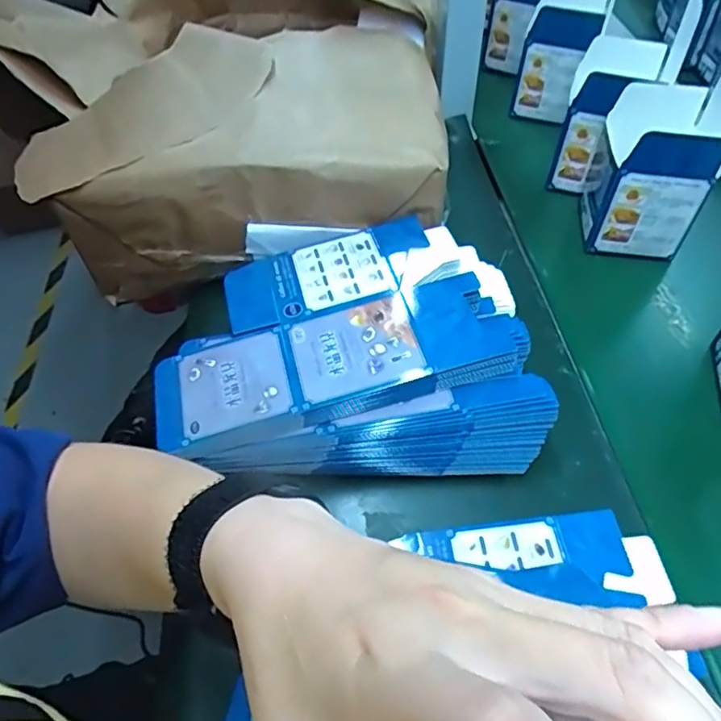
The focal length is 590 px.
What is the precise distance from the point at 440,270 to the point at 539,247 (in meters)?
0.214

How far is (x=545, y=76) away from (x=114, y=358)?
1115mm

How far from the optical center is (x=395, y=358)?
39.4 centimetres

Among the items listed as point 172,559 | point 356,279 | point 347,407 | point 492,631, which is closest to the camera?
point 492,631

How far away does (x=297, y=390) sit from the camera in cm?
38.7

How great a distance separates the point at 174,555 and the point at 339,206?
1.067 ft

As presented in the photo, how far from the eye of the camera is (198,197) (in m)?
0.465

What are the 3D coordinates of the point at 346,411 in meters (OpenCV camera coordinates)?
(-0.009, 0.034, 0.390)

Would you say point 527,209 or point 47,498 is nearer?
point 47,498

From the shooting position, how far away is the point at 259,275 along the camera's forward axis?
460 millimetres

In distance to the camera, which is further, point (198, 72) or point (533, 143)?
point (533, 143)

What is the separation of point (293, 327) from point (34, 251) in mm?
1503

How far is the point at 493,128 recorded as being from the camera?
0.684 meters

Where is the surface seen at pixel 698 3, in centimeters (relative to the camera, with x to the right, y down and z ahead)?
(41.0, -43.3, 71.7)

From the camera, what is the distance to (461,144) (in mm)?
664

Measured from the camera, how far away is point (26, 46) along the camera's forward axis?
0.629 metres

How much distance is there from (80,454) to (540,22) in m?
0.611

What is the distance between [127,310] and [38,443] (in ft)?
3.759

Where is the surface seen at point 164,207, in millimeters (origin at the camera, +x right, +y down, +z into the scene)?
(-154, -121, 466)

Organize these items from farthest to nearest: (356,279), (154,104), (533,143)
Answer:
(533,143) → (154,104) → (356,279)

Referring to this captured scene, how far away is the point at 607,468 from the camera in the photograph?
0.414 metres

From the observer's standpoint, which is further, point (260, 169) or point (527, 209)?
point (527, 209)

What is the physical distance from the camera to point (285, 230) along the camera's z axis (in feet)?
1.574
